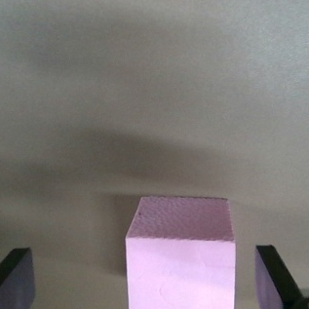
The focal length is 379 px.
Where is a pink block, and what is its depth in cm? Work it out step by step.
Position in the image: (180, 277)
Endpoints: (126, 267), (235, 270)
Size in pixels = √((235 − 126)² + (270 − 267)²) = 109 px
Actual size ≈ 6.0 cm
Distance from the camera = focal length × actual size ÷ size in pixels = 379 × 6.0 ÷ 109 = 20.9 cm
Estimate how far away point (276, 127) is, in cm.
24.4
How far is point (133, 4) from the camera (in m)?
0.235
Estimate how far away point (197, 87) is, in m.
0.243
